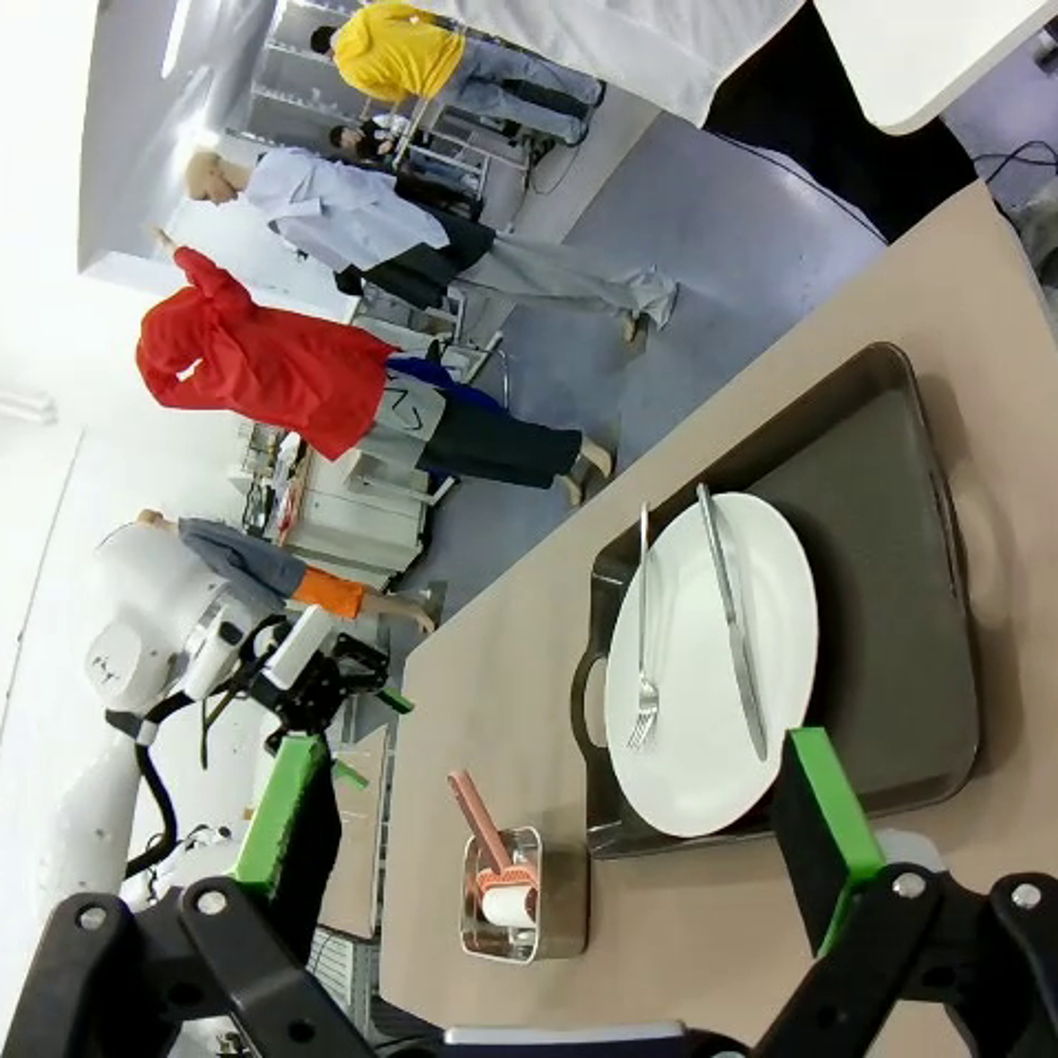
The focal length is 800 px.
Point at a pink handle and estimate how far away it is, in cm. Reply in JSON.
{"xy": [463, 787], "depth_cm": 73.9}
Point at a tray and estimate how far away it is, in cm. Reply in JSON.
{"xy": [845, 461], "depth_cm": 52.2}
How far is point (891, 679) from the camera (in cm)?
44.2
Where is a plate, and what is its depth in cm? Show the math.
Location: (697, 776)
Opposite edges: (680, 836), (742, 494)
Apparent size = √((742 - 680)² + (836 - 494)²) = 348 px
True size ≈ 25.5 cm
Distance from the camera = focal length × true size / apparent size = 800 × 25.5 / 348 = 58.6 cm
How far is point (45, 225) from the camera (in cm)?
359.3
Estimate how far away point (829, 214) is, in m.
1.904
